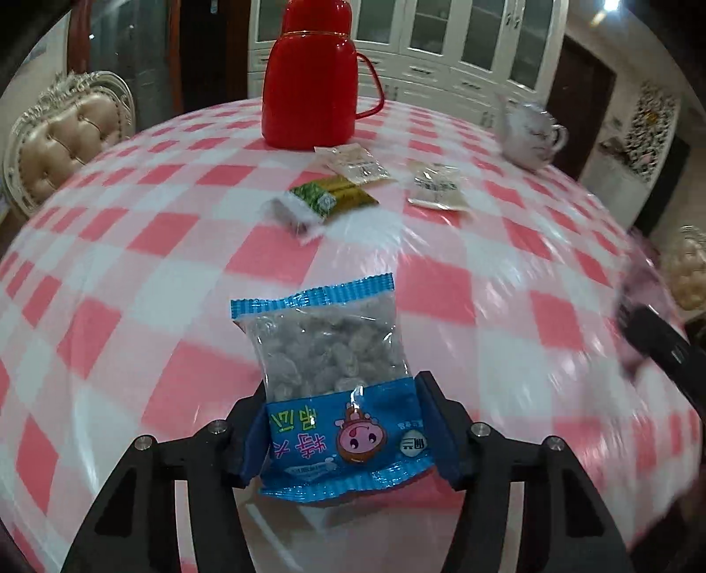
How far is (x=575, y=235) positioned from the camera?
0.287m

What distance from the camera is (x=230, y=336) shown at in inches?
5.62

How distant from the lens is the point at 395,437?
0.093 metres

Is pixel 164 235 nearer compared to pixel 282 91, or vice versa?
pixel 164 235

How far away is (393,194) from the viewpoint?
261mm

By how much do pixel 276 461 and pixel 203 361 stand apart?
0.244 ft

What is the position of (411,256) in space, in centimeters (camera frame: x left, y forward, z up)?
(-4.8, 20.1, 3.5)

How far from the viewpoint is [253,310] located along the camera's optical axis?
11.4 centimetres

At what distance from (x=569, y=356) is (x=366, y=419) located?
0.569 feet

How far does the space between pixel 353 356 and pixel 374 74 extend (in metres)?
0.399

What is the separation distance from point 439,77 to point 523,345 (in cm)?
212.9

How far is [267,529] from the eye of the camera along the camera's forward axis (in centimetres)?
8.3

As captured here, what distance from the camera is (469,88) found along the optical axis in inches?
54.50

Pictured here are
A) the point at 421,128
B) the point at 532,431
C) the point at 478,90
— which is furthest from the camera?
the point at 478,90

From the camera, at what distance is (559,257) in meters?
0.236

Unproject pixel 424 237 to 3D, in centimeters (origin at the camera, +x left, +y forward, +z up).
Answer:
(-6.5, 21.9, 5.5)

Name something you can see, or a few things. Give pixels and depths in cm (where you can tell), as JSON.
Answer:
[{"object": "blue snack bag", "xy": [329, 362], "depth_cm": 10.4}, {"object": "padded chair", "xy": [66, 132]}, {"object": "red thermos flask", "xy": [309, 79], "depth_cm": 25.1}]

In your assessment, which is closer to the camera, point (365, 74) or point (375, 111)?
point (375, 111)
